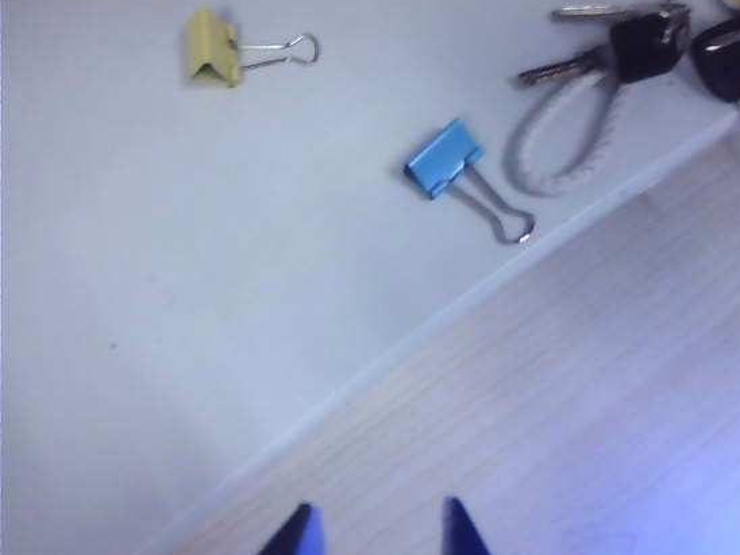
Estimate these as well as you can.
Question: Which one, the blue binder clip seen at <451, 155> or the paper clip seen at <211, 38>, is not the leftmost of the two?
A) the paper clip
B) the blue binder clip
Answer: B

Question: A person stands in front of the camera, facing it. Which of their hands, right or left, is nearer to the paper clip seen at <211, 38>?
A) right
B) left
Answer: A

